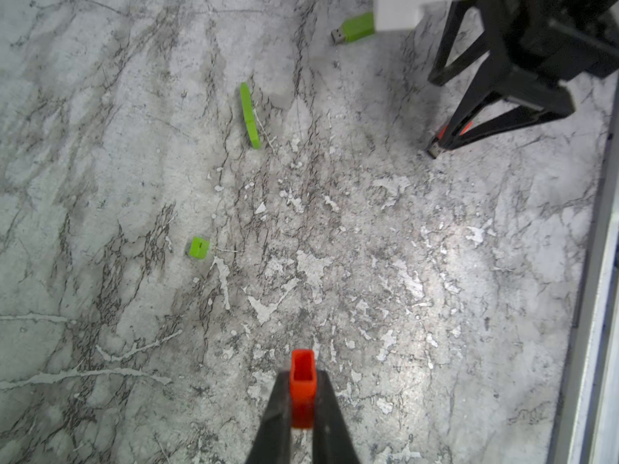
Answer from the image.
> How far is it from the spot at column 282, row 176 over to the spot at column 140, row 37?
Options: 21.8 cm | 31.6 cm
21.8 cm
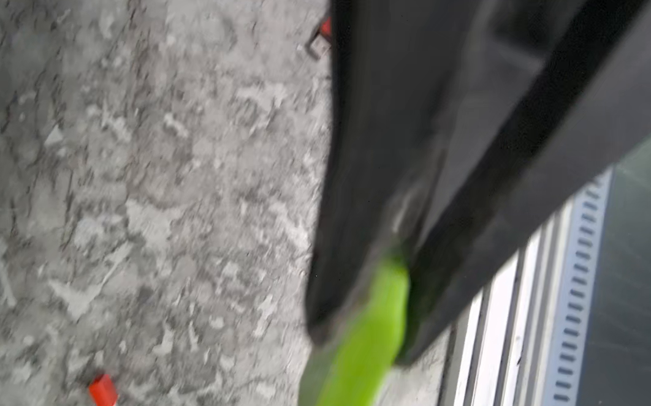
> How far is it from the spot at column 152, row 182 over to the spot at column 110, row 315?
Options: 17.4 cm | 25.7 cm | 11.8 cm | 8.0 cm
8.0 cm
